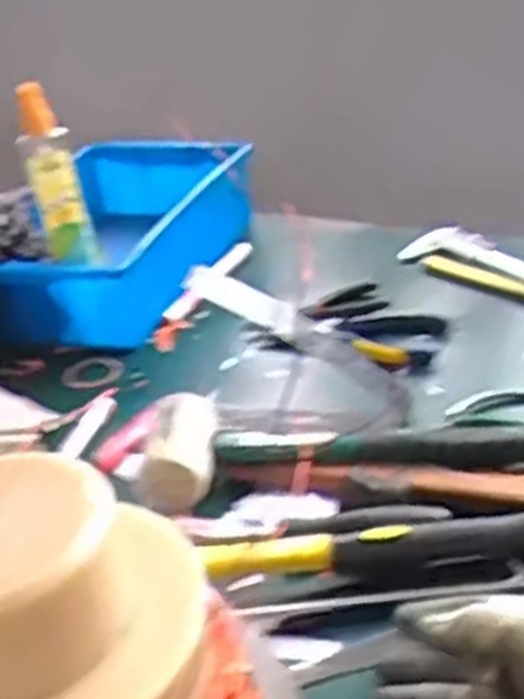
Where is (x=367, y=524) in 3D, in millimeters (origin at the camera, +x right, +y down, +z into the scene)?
(62, 104, 613)

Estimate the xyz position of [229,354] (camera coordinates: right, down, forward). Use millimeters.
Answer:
(-28, 4, 869)

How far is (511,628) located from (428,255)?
21.89 inches

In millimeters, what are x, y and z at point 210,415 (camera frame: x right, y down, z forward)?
(-37, 48, 736)

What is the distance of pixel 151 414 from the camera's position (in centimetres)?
76.3

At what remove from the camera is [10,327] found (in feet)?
3.03

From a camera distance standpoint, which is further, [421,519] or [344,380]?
[344,380]

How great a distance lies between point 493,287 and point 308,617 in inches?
16.85

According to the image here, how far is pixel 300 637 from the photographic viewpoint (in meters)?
0.58

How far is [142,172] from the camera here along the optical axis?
1157 mm

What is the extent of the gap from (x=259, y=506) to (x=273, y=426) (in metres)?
0.09

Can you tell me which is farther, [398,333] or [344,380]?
[398,333]

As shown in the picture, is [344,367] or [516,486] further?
[344,367]

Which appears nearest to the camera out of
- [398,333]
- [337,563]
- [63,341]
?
[337,563]

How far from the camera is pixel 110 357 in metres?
0.91

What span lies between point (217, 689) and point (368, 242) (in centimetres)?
69.6

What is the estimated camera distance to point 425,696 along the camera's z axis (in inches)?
20.14

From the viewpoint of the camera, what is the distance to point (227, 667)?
13.65 inches

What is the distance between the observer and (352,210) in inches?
86.59

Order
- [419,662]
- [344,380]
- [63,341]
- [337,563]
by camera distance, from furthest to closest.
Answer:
[63,341]
[344,380]
[337,563]
[419,662]

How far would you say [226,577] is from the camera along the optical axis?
617 millimetres

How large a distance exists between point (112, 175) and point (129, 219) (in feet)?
0.21

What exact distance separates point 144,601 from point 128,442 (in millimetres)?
456
